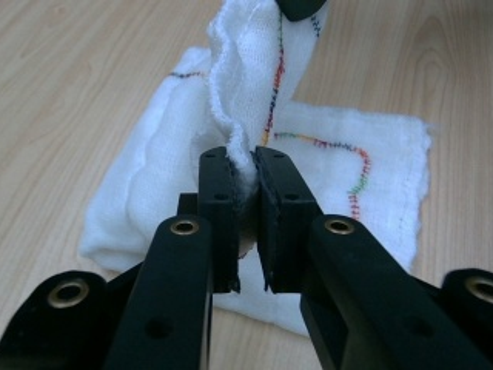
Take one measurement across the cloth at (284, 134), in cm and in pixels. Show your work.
Real size ≈ 17.7 cm
Edges: (129, 135), (426, 134)
Apparent size = √((426 - 129)² + (135 - 134)²) = 297 px
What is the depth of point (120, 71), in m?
0.247
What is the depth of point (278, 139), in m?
0.202
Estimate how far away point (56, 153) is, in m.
0.214
